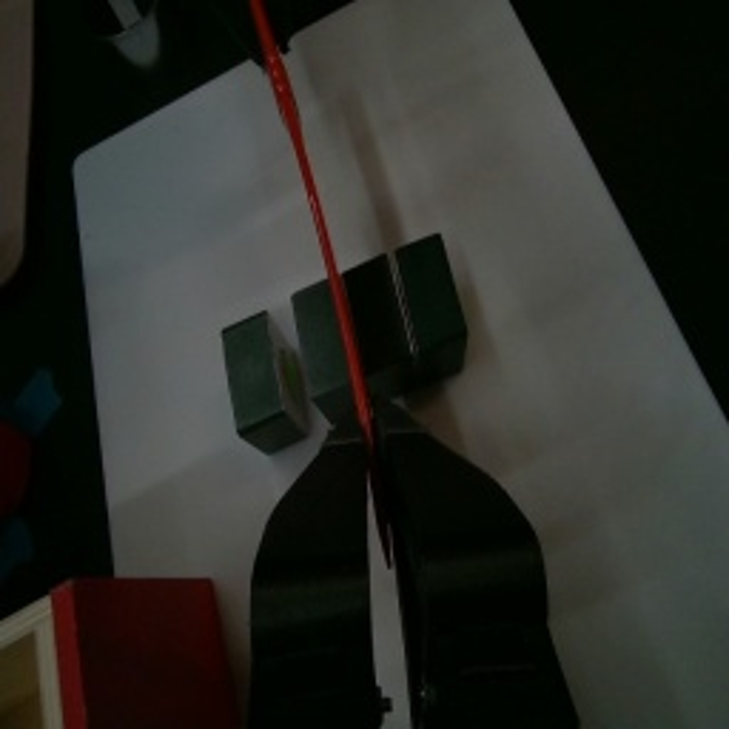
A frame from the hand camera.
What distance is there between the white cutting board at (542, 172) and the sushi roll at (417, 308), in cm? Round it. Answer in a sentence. Between the white cutting board at (542, 172) and the sushi roll at (417, 308), the distance is 10 centimeters.
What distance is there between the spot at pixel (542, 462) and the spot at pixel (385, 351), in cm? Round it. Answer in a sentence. Between the spot at pixel (542, 462) and the spot at pixel (385, 351), the distance is 8 centimeters.
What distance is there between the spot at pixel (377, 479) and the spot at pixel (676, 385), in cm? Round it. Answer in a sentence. Between the spot at pixel (377, 479) and the spot at pixel (676, 385), the distance is 14 centimeters.
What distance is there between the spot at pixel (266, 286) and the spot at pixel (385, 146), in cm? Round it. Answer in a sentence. Between the spot at pixel (266, 286) and the spot at pixel (385, 146), the distance is 9 centimeters.
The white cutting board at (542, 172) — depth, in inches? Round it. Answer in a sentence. The camera is separated from the white cutting board at (542, 172) by 9 inches.
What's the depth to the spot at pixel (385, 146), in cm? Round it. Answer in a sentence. In camera coordinates, the spot at pixel (385, 146) has a depth of 24 centimeters.
